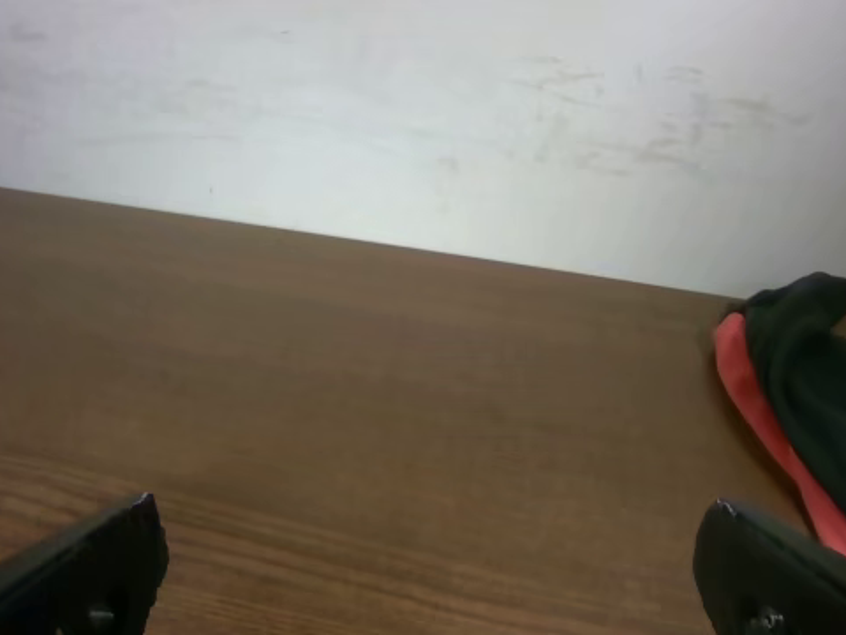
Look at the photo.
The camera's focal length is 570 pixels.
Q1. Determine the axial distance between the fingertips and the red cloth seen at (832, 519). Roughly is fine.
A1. 0.18 metres

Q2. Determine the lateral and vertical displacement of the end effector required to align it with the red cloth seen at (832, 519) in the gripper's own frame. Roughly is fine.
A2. 0.23 metres right / 0.17 metres down

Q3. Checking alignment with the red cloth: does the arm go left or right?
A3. Right

